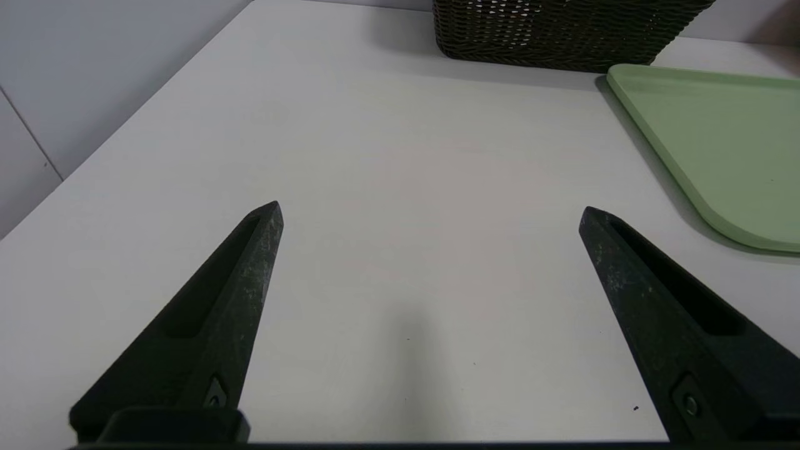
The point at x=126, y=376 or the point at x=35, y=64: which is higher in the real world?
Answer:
point at x=126, y=376
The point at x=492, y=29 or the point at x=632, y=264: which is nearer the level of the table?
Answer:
point at x=492, y=29
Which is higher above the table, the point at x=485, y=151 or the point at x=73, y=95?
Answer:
point at x=73, y=95
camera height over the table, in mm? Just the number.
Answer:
174
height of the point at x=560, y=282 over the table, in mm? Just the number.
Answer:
0
